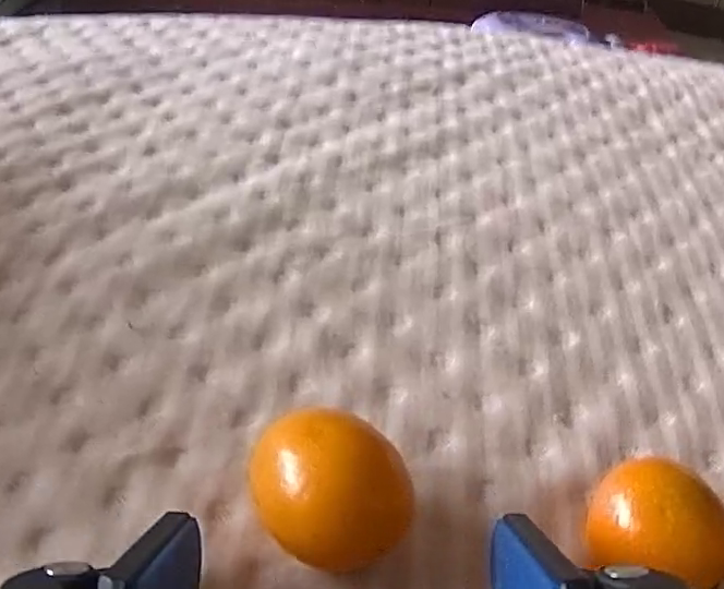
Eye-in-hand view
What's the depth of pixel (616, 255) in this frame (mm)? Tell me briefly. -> Pixel (616, 255) appears at a camera distance of 277 millimetres.
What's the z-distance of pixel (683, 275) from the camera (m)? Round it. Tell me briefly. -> Pixel (683, 275) sits 0.27 metres from the camera.
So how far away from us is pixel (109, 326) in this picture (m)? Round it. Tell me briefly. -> Pixel (109, 326) lies at roughly 0.23 metres from the camera.
